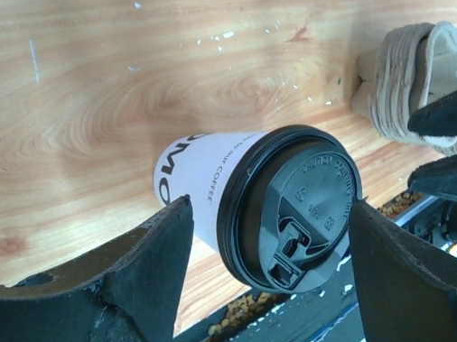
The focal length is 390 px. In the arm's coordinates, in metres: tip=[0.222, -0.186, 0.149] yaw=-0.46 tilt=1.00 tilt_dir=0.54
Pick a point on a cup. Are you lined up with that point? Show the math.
Cup: at (268, 181)
Spot straight below the gripper: (219, 192)
Offset right in the image ≈ 0.017 m
Offset up in the image ≈ 0.005 m
Image right, in the arm's axes = (cos(yaw), sin(yaw)) = (cos(-0.46), sin(-0.46)) = (0.896, -0.444)
Image up, in the arm's axes = (-sin(yaw), cos(yaw)) = (0.444, 0.896)
Move = offset right * image right + offset up * image up = 0.017 * (0.896, -0.444) + 0.005 * (0.444, 0.896) = (0.017, -0.003) m
Target = tip + move = (0.222, -0.186) + (0.017, -0.003) = (0.239, -0.189) m
Distance to move = sqrt(0.017^2 + (-0.003)^2) = 0.017 m
Lined up (within 0.02 m)? 0.017 < 0.02, so yes
